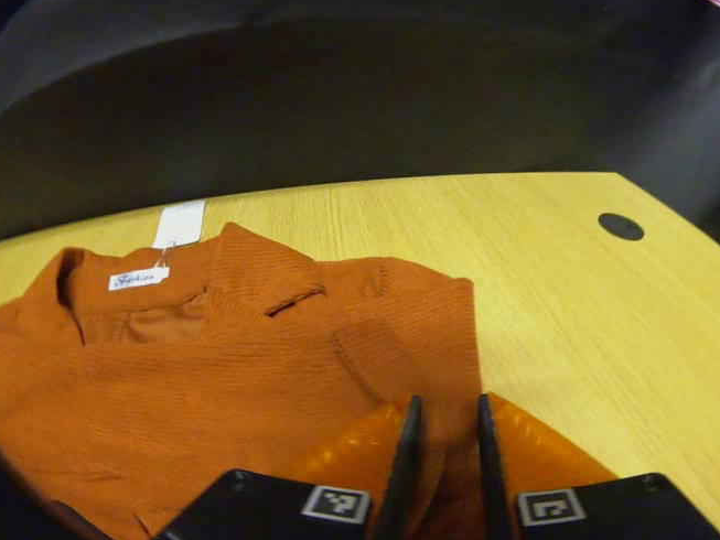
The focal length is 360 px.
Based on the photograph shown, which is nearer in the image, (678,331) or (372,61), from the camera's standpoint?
(678,331)

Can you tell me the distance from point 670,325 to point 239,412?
316mm

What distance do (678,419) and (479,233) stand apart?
245 mm

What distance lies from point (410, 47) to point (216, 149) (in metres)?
0.202

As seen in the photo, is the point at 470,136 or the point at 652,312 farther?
the point at 470,136

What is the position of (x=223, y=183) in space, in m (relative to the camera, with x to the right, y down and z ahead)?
(-0.144, -0.094, 0.332)

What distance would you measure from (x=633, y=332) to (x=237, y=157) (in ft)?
1.266

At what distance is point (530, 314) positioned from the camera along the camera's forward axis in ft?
0.757

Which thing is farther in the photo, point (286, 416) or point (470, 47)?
point (470, 47)

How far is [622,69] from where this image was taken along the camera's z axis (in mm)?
263

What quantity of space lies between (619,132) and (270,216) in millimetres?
436

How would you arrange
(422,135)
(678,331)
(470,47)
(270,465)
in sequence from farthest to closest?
(422,135), (470,47), (678,331), (270,465)

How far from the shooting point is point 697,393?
14.9cm

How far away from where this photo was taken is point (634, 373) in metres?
0.176

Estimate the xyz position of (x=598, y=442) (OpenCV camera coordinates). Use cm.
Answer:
(12.8, 11.9, 14.7)

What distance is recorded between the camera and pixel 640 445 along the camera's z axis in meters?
0.137

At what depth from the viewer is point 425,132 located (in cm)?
31.8

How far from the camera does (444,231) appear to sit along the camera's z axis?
0.308 meters

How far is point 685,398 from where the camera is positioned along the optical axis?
150 millimetres

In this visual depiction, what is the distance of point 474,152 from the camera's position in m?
0.345

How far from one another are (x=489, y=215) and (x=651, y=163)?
0.323 meters

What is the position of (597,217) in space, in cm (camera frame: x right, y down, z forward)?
(25.5, -6.6, 31.8)

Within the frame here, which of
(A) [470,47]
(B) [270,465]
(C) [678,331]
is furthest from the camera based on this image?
(A) [470,47]
